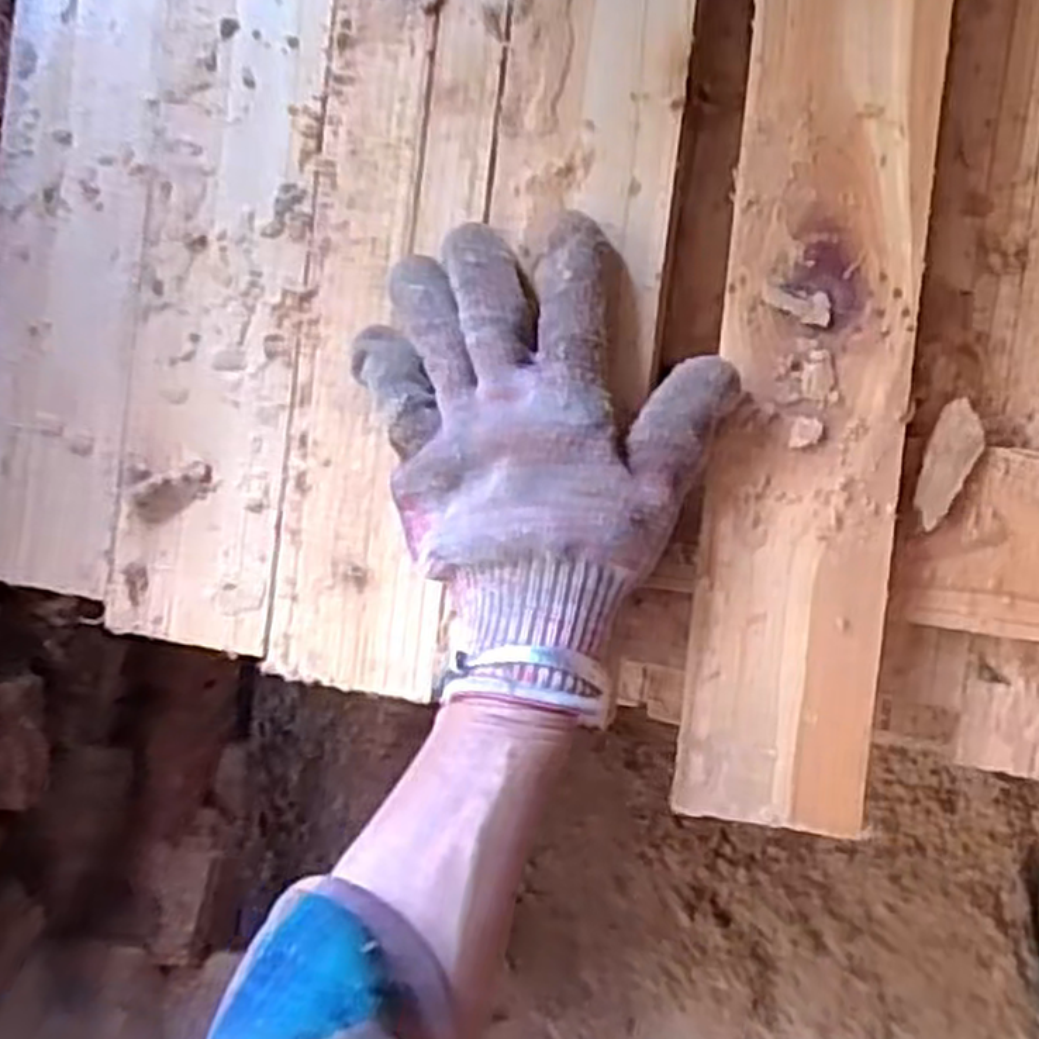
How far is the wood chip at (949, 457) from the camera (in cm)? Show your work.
Endpoints: (976, 408), (915, 531)
True size ≈ 5.2 cm
Apparent size = √((976 − 915)² + (531 − 408)²) = 137 px
Focal length ≈ 1050 px
Depth = focal length × true size / apparent size = 1050 × 5.2 / 137 = 39.9 cm
